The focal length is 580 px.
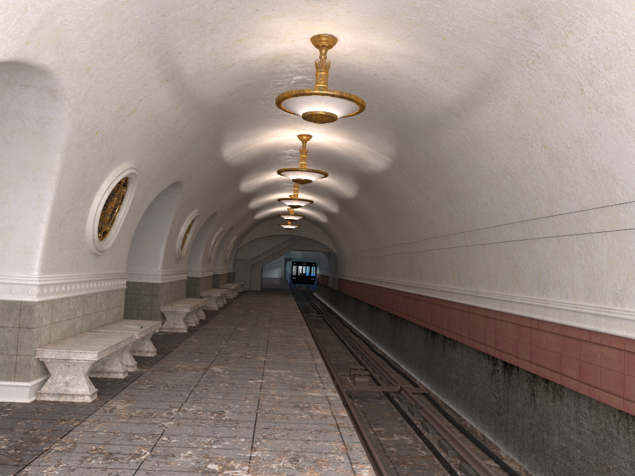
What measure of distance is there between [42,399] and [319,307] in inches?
1149

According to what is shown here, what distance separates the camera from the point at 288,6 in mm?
5615

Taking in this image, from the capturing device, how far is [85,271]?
709cm

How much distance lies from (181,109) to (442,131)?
3517 millimetres

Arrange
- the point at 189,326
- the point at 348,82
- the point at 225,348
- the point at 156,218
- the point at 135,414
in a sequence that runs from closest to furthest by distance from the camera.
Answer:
the point at 135,414 < the point at 348,82 < the point at 225,348 < the point at 156,218 < the point at 189,326

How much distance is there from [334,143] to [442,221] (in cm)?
270

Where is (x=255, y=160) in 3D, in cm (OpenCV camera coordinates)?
(-140, -175, 1314)

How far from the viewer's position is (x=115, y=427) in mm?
4973

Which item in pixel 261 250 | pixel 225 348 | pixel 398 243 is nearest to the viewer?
pixel 225 348

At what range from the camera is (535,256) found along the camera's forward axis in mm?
7224

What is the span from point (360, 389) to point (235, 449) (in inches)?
292

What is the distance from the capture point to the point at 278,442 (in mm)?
4812

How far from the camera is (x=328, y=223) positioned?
1018 inches

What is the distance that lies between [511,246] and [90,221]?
544 centimetres

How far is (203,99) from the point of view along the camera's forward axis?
7.51 metres

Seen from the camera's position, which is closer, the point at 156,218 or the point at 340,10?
the point at 340,10

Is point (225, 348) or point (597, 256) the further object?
point (225, 348)

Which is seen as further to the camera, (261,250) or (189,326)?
(261,250)

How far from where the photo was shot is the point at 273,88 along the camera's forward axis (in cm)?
818

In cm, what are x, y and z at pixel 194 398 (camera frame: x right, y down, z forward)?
(-131, 170, 618)

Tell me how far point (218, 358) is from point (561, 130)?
19.0 ft

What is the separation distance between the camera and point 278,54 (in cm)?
688

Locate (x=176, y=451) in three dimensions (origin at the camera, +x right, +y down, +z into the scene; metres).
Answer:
(-1.07, 1.63, 4.43)
